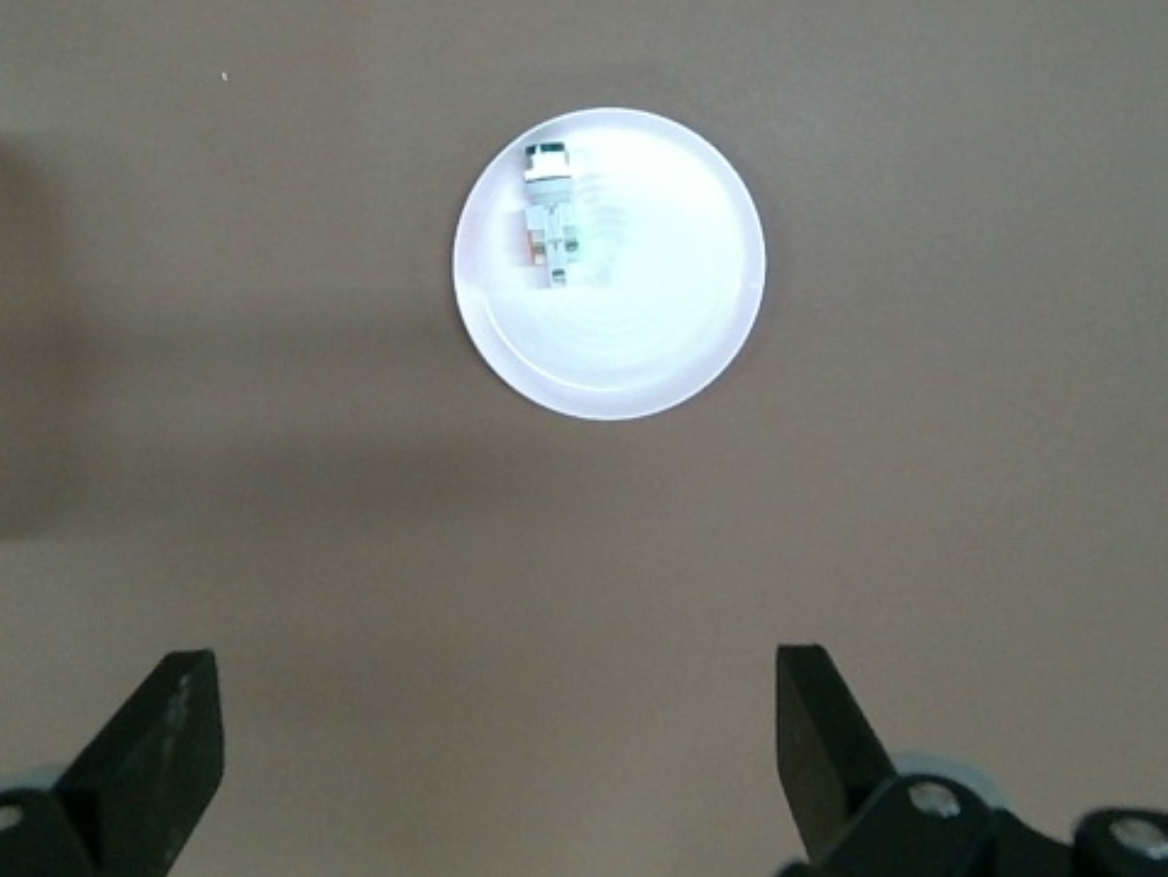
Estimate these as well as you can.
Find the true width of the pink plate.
18.7 cm

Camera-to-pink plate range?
57.7 cm

